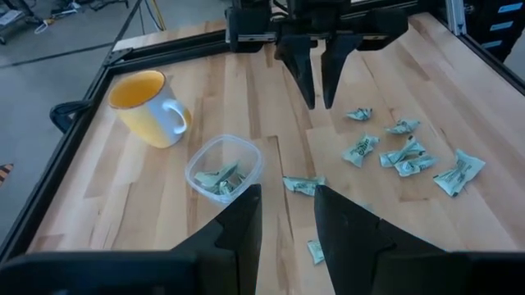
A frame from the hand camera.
Q: I want to know how far the cup @ 156,115 is from the green-and-white packet @ 390,156.
A: 12.7 in
Q: Range to the cup?
A: 14.7 in
Q: I'm wondering whether the cup is less wide than 4 in.
A: yes
Q: What's the distance from my viewpoint to the green-and-white packet @ 390,156?
A: 13.5 in
Q: Check the length of the cup.
A: 4.8 in
